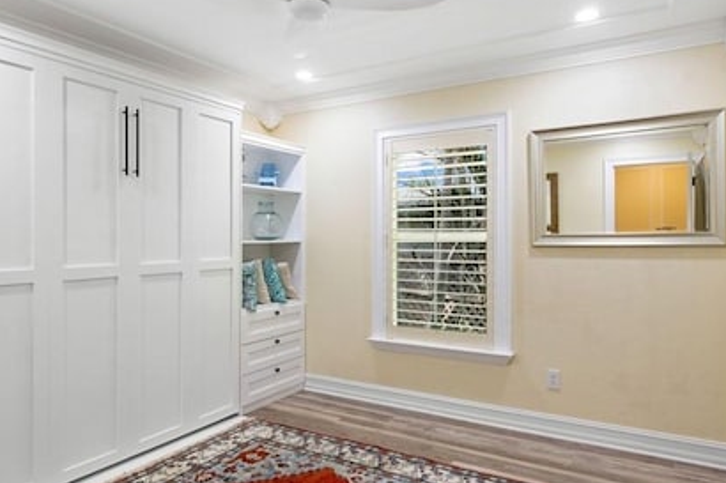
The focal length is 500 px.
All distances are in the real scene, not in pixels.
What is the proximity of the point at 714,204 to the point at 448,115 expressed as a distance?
5.95 ft

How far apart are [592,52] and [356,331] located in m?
2.67

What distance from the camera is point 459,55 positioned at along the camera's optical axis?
132 inches

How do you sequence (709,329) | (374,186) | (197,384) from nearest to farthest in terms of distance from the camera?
(709,329) → (197,384) → (374,186)

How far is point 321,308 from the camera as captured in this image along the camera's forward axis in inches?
169

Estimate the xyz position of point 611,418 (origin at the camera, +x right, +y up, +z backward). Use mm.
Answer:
(1583, -1121, -3064)

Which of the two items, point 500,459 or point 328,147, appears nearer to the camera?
point 500,459

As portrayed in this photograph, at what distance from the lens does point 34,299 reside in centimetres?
254

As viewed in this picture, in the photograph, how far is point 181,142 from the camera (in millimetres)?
3216

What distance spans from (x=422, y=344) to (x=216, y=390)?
150 centimetres

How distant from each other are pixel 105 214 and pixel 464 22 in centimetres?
232

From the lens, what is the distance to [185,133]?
3234 mm

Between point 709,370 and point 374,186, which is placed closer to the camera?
point 709,370

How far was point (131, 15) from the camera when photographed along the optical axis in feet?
9.54

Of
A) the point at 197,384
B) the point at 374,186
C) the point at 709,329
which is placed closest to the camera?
the point at 709,329

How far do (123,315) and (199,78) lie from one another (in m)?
1.95

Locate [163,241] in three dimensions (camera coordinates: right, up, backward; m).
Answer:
(-1.21, 0.00, -3.12)

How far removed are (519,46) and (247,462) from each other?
3050 millimetres

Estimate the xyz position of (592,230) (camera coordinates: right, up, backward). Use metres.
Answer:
(1.48, 0.07, -3.10)

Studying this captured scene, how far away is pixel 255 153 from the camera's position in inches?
170

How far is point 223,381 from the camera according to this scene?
3528 mm

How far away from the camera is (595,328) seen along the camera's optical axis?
10.2 ft

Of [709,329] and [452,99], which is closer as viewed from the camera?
[709,329]
